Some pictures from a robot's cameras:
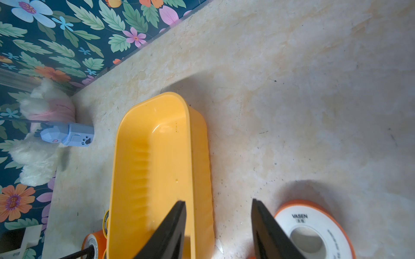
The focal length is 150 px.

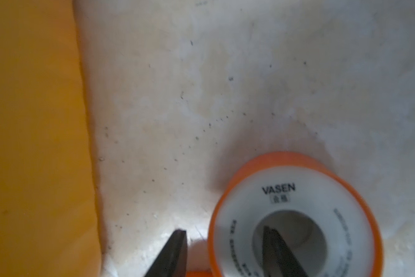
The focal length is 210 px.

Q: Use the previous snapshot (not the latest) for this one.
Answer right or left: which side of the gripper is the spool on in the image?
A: right
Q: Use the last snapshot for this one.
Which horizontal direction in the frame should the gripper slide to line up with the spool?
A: right
